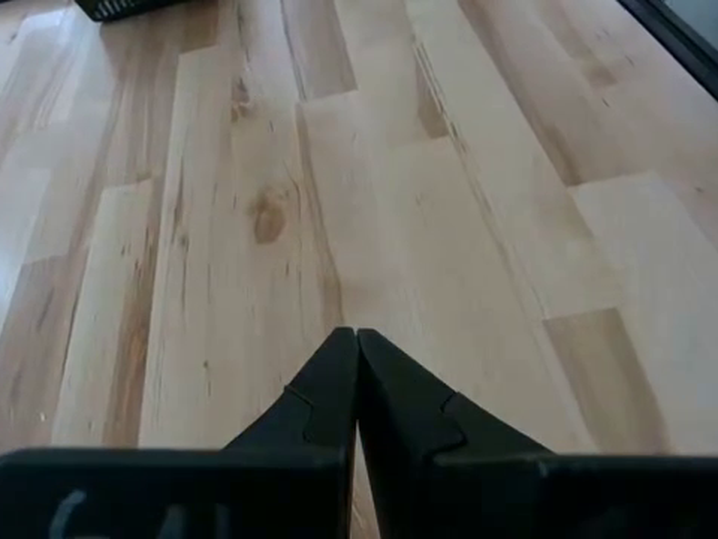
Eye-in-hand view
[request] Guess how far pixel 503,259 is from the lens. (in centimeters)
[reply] ~23.8 cm
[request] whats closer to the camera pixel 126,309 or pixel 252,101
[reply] pixel 126,309
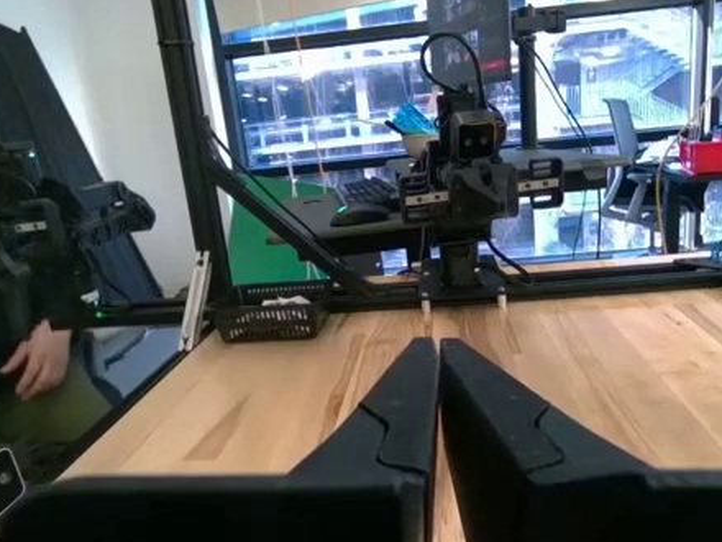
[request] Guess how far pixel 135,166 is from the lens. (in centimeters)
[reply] ~338.9 cm
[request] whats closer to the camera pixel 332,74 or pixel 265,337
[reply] pixel 265,337
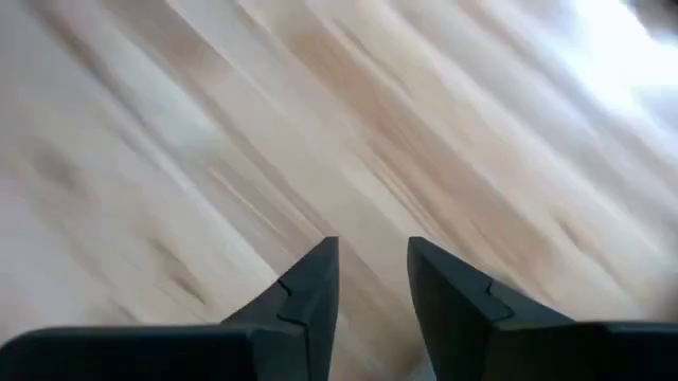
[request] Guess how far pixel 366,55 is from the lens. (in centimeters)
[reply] ~28.5 cm
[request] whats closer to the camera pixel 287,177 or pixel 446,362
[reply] pixel 446,362
